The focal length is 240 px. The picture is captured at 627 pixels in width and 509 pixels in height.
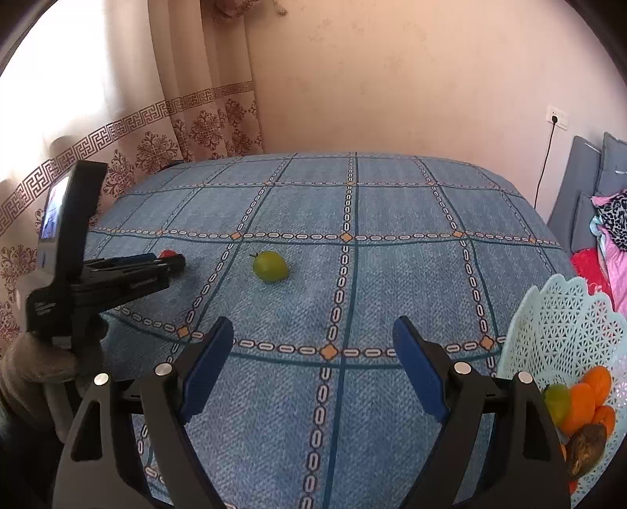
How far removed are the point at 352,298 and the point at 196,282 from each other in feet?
0.50

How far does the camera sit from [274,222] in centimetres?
27.8

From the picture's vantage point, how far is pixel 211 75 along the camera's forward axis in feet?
1.86

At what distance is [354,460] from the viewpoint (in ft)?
0.34

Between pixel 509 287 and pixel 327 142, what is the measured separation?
1030 millimetres

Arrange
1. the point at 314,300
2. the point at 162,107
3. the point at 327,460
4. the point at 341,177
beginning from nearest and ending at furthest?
the point at 327,460 < the point at 314,300 < the point at 341,177 < the point at 162,107

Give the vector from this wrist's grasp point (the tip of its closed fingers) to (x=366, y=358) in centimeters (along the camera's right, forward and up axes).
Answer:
(3.8, 2.6, -3.5)

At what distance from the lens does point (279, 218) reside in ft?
0.93

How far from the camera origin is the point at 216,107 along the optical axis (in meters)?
0.63

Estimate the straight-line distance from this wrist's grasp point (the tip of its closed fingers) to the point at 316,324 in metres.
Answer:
0.05

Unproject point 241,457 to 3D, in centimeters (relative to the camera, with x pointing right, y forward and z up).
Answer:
(-4.4, 10.9, -12.7)

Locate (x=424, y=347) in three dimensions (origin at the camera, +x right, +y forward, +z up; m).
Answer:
(0.045, 0.083, -0.036)

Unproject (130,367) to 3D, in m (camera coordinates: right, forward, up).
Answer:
(-0.159, 0.151, -0.097)

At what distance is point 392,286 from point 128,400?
0.20m

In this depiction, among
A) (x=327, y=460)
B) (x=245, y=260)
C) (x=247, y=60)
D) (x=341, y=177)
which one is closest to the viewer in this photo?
(x=327, y=460)

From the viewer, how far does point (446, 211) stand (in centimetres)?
26.5

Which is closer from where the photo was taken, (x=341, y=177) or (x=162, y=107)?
(x=341, y=177)

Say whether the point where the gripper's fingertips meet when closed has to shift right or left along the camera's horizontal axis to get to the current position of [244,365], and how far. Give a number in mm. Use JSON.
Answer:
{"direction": "left", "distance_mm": 49}

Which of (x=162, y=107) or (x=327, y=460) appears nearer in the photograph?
(x=327, y=460)

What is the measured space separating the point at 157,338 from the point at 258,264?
0.12 m

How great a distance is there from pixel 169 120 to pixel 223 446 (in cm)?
69.4

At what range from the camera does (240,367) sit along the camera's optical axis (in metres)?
0.16

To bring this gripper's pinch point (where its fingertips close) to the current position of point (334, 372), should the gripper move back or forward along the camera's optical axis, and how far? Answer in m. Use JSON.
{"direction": "forward", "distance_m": 0.021}

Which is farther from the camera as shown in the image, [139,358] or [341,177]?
[341,177]

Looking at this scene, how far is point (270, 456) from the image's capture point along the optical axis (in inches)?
4.31

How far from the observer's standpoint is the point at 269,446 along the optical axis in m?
0.12

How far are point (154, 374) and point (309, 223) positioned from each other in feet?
0.76
